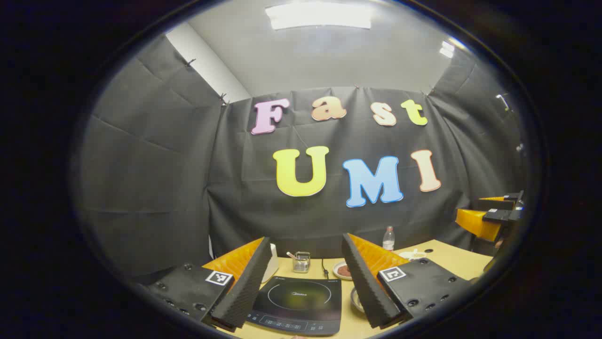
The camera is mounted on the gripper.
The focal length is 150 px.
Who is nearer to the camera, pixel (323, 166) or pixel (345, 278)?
pixel (345, 278)
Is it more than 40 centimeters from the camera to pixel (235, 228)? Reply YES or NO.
YES
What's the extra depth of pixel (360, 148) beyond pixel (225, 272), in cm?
84.2 centimeters
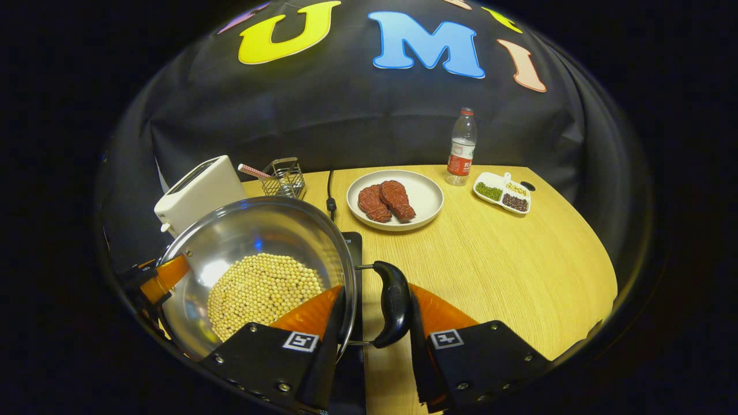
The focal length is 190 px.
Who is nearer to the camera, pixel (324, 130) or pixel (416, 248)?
pixel (416, 248)
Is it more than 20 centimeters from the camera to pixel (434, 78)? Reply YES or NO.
YES
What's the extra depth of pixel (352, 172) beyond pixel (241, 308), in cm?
38.9 centimeters
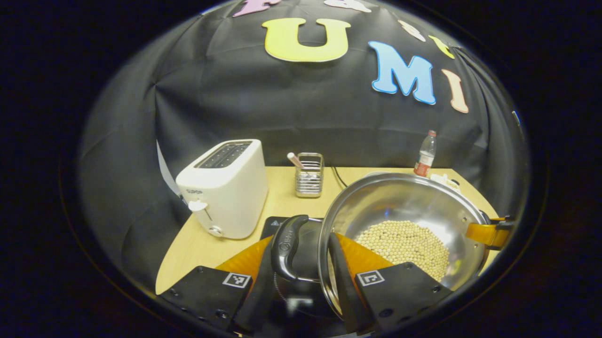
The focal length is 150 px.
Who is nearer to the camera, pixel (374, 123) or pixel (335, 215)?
pixel (335, 215)
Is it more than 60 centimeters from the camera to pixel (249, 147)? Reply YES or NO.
NO
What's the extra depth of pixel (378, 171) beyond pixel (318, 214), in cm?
13.9 centimeters
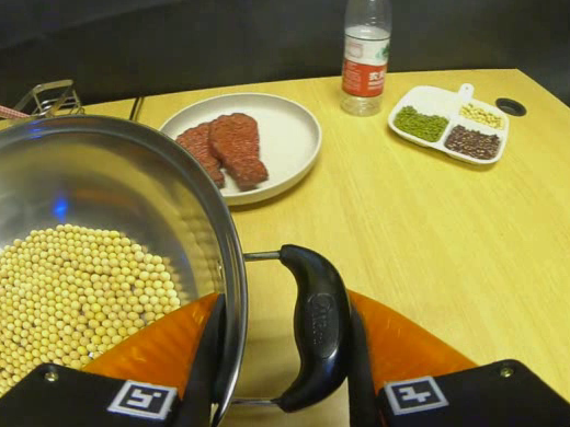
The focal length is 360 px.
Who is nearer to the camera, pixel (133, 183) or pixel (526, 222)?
pixel (133, 183)
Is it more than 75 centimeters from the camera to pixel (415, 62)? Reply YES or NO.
NO
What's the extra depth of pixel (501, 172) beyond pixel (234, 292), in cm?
24.4 centimeters
